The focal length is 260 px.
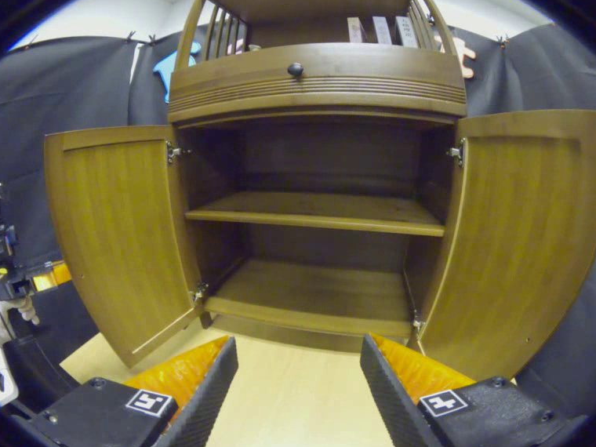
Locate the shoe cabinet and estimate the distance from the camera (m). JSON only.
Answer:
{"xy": [316, 96], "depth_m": 0.359}

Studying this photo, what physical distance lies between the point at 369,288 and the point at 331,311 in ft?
0.52

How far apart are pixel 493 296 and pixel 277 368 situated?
19.11 inches

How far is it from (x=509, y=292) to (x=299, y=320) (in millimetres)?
445

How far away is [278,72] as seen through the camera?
359mm

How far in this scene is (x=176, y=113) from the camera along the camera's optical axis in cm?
41.4

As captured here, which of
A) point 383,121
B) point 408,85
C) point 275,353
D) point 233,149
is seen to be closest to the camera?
point 408,85

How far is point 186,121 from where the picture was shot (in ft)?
1.38

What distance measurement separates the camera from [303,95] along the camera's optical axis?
1.192 feet

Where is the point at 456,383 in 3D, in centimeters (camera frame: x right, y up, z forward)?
(7.0, -7.7, 7.0)

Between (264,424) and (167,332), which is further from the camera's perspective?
(167,332)

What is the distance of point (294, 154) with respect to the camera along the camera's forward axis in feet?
2.31

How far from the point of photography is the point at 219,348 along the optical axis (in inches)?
4.91

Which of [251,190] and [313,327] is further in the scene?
[251,190]

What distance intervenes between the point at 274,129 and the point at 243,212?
0.36m

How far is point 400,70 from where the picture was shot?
1.026ft

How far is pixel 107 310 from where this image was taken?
32.8cm

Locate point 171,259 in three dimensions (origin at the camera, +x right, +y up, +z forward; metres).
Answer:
(-0.276, -0.085, 0.489)
